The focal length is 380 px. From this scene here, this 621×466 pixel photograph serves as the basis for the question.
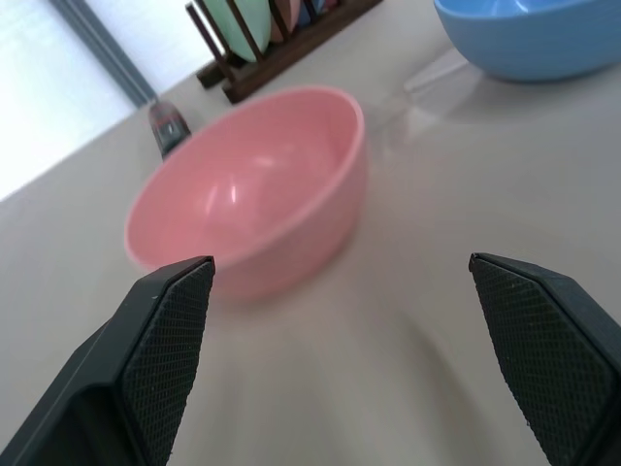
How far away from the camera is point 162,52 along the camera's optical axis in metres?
0.695

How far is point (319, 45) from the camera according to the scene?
0.439m

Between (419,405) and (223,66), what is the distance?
1.358 feet

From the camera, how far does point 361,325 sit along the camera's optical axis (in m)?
0.171

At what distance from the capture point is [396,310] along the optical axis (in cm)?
16.8

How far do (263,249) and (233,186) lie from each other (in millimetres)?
121

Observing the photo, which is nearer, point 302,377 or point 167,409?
point 167,409

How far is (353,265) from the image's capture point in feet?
0.645

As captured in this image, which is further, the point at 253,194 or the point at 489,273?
the point at 253,194

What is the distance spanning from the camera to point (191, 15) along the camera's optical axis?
39.4cm

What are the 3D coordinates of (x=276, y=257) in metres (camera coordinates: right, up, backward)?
(-0.015, -0.009, -0.172)

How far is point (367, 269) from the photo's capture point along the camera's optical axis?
7.52 inches

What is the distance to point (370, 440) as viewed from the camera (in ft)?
0.445

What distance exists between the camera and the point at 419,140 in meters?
0.243

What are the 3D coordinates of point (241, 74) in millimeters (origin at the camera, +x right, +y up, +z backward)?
(-79, 185, -432)

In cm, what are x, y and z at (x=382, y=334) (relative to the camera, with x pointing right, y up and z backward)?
(3.1, -4.2, -16.3)

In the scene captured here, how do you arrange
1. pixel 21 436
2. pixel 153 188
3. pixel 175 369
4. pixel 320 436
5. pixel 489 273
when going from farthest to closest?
1. pixel 153 188
2. pixel 320 436
3. pixel 489 273
4. pixel 175 369
5. pixel 21 436

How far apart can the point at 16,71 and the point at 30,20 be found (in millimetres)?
83

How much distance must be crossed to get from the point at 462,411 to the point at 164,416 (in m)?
0.101

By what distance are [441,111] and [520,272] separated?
19.9cm

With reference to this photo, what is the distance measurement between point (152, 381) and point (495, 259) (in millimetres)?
80

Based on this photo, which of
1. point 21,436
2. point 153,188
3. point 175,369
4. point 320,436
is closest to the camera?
point 21,436

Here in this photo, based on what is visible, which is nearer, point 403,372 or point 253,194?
point 403,372
